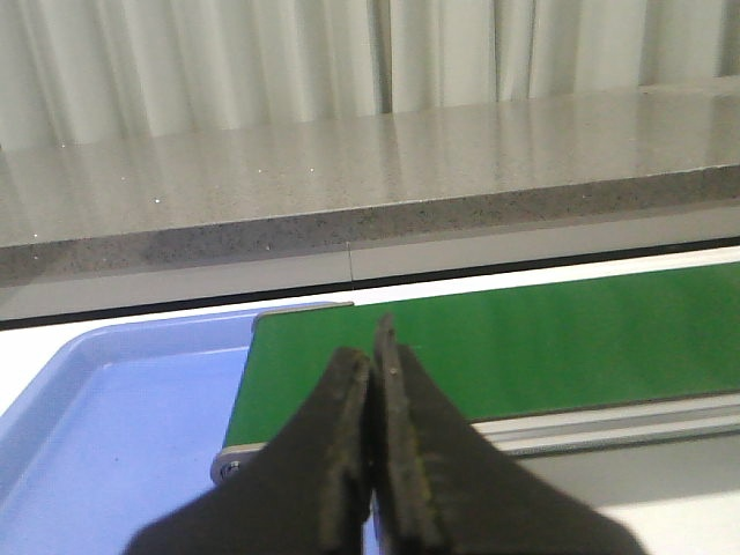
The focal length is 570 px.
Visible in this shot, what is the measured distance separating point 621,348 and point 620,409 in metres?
0.054

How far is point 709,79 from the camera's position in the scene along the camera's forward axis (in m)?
1.195

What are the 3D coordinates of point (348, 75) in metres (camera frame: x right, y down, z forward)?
(-0.047, -0.369, 1.191)

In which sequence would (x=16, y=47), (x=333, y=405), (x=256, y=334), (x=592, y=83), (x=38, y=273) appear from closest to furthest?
1. (x=333, y=405)
2. (x=256, y=334)
3. (x=38, y=273)
4. (x=16, y=47)
5. (x=592, y=83)

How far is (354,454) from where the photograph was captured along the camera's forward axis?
85mm

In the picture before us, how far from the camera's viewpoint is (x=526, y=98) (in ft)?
3.968

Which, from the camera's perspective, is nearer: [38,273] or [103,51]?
[38,273]

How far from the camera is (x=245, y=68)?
3.831ft

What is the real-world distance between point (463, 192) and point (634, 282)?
0.221 metres

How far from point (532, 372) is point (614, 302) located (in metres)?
0.106

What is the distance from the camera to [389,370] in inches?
3.97

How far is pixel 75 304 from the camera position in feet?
2.016

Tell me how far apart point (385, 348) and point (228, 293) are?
21.18 inches

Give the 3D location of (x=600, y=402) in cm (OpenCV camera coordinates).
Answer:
(12.2, 8.1, 30.5)

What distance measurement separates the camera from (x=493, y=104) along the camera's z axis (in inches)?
46.05

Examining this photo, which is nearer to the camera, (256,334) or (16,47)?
(256,334)

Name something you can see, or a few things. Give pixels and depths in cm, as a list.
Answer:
- blue tray [105, 439]: 42.4 cm

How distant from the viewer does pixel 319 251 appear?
60.8cm
